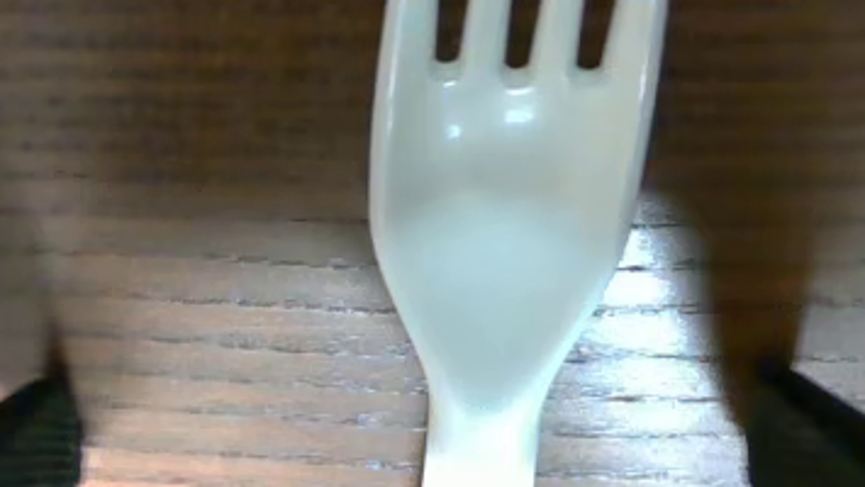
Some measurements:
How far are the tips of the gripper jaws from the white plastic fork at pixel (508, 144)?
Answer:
1.5 in
